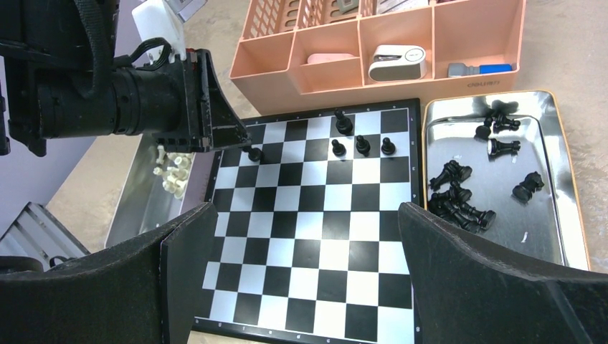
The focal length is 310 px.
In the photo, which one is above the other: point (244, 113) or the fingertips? point (244, 113)
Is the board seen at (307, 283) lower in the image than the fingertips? yep
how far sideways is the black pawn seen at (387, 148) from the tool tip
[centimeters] right by 9.0cm
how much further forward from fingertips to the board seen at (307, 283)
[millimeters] ~36mm
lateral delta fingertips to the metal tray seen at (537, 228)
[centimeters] right by 21.6cm
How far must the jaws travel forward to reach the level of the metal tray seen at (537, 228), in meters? ~0.061m
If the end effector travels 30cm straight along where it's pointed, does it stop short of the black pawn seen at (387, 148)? nope
